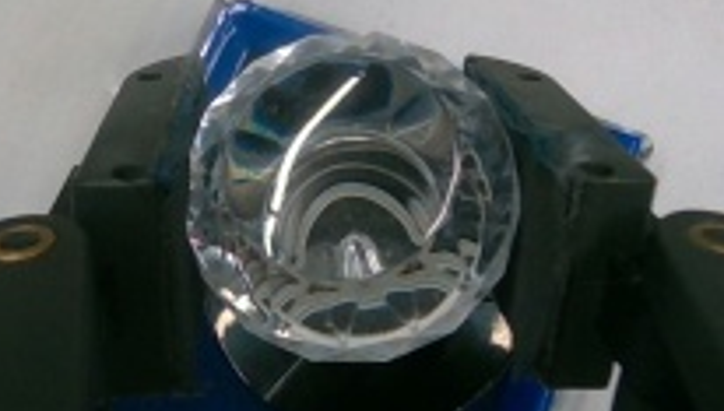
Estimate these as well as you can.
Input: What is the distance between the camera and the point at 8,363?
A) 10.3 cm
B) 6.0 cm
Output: B
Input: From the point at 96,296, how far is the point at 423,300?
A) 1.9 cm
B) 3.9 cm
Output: B
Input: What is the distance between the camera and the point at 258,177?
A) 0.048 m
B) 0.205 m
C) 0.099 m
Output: C
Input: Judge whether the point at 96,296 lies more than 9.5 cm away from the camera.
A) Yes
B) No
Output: B
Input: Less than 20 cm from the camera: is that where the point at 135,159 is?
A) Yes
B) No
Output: A
